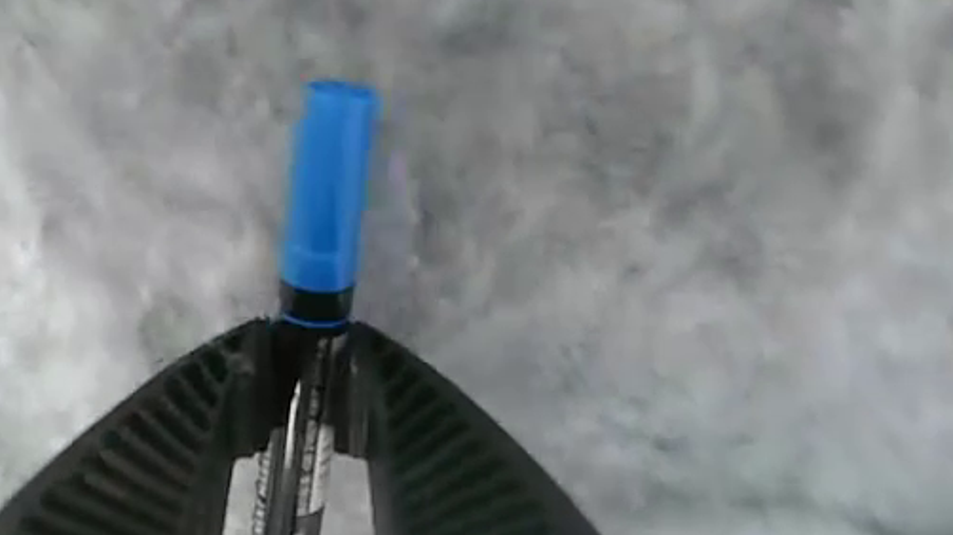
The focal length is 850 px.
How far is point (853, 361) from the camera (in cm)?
12.9
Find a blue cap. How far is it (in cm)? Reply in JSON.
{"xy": [327, 202], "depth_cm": 11.5}
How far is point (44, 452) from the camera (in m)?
0.149
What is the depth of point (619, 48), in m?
0.115
